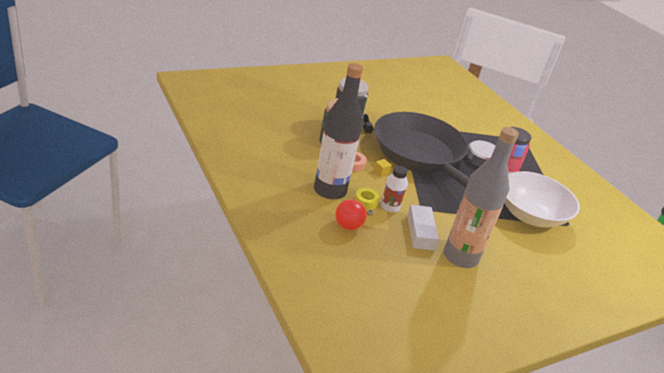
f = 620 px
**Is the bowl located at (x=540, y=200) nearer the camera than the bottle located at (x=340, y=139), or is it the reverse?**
The bottle is nearer.

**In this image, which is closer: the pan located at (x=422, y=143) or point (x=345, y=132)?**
Point (x=345, y=132).

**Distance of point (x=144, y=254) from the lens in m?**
Around 2.34 meters.

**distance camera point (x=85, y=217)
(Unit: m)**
Roughly 2.45 meters from the viewpoint.

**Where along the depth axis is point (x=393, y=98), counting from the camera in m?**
The depth is 1.78 meters.

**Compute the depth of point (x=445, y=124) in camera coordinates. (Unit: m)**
It's roughly 1.62 meters from the lens.

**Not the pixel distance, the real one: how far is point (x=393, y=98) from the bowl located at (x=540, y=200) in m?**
Estimated: 0.53 meters.

